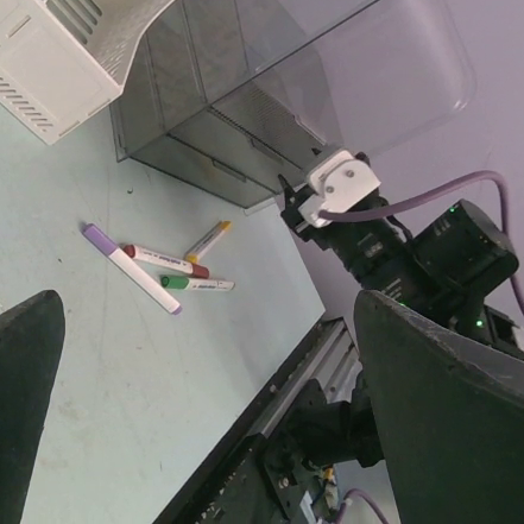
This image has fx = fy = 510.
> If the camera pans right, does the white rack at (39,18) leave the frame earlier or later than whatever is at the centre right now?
earlier
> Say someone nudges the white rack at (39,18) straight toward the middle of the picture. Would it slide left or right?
right
